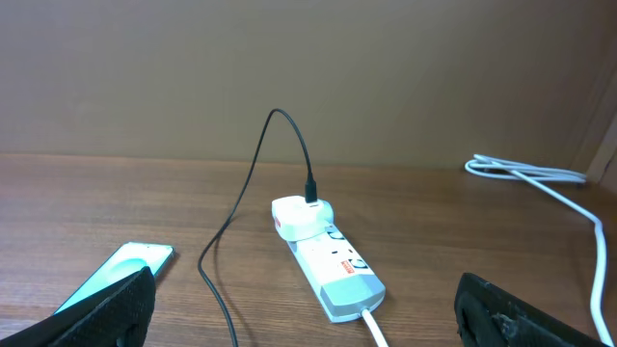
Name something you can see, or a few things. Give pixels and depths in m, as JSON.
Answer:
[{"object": "strip", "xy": [336, 269], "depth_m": 0.332}]

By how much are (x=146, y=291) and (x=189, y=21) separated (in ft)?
1.855

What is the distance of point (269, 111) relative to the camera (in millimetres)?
611

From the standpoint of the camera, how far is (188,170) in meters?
0.607

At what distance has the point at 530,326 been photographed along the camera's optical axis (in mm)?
65

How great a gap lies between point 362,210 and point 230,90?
333mm

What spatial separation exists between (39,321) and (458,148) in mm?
687

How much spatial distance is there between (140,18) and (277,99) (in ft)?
0.901

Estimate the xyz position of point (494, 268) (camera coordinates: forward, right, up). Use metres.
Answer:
(0.378, 0.230, -0.117)

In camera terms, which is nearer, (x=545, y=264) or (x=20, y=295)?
(x=20, y=295)

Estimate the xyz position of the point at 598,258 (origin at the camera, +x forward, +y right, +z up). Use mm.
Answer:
(395, 373, -110)

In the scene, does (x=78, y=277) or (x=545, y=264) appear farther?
(x=545, y=264)

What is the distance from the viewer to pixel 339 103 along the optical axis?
602mm

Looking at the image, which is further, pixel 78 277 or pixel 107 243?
pixel 107 243

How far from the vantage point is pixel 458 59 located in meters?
0.562

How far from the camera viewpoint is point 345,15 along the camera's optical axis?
0.535 m

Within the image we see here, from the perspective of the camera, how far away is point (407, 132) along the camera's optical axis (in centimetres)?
62.4

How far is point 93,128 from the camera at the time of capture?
0.631m
